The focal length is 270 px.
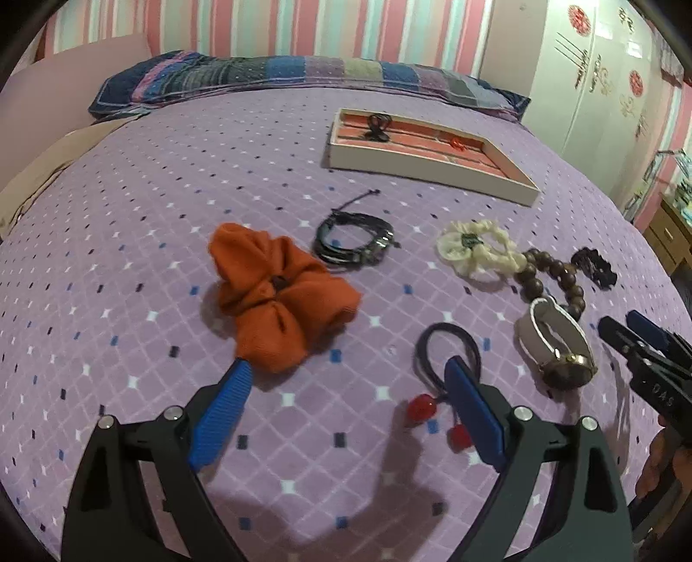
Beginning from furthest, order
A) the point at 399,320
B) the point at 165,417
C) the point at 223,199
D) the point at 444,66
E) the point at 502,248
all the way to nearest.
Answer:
the point at 444,66
the point at 223,199
the point at 502,248
the point at 399,320
the point at 165,417

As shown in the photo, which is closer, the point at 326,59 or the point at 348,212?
the point at 348,212

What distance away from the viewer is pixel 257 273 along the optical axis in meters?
0.141

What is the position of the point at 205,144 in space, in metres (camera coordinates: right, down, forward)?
(-0.257, -0.254, 0.386)

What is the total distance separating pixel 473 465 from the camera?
0.116m

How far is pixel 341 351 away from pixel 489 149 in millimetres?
552

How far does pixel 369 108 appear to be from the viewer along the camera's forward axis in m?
0.620

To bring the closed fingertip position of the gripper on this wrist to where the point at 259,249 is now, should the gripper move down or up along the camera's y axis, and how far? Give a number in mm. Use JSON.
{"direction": "up", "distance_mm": 54}

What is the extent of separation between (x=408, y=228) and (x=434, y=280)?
0.067 meters

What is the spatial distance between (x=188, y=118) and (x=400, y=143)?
0.594 metres

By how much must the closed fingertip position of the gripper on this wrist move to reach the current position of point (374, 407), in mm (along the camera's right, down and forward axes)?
(16, 34, 7)

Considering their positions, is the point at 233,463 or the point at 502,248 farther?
the point at 502,248

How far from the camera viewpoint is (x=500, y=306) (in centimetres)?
19.5

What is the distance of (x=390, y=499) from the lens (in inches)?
4.15

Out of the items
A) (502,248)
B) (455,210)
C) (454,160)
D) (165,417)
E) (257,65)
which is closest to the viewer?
(165,417)

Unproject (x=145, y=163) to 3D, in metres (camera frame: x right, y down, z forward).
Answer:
(-0.362, -0.217, 0.339)

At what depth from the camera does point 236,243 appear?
133mm

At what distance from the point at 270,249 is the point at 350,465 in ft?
0.442

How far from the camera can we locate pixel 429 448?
12.3 centimetres

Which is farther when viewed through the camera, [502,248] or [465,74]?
[465,74]

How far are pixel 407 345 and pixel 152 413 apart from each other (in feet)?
0.551

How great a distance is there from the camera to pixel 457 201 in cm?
31.1

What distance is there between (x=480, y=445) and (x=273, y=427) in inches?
4.09

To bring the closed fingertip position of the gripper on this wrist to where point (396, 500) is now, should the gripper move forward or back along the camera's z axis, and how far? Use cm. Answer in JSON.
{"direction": "back", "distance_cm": 2.6}

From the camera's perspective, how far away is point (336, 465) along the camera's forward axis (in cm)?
11.6

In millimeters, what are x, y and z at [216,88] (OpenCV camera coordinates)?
(-545, -813, 787)

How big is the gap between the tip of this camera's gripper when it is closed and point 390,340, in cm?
4.6
